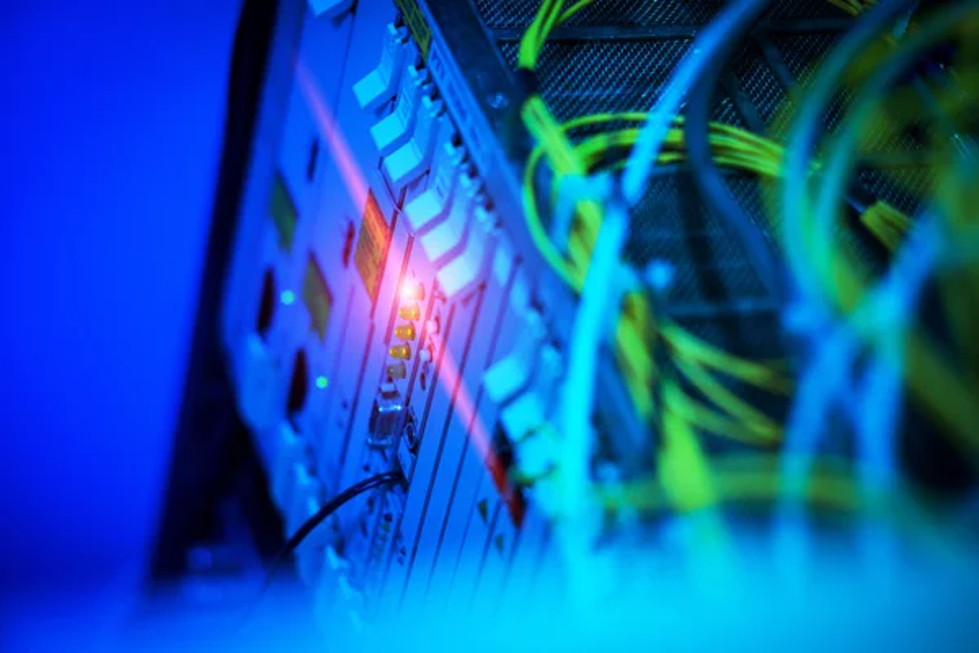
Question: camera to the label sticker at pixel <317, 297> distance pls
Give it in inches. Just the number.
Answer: 35

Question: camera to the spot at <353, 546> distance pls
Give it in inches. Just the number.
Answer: 33

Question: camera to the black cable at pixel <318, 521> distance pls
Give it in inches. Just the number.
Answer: 33

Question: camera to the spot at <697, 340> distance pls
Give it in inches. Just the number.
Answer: 25

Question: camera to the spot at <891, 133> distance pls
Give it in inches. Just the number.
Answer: 29

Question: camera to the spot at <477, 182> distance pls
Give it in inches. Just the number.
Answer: 28

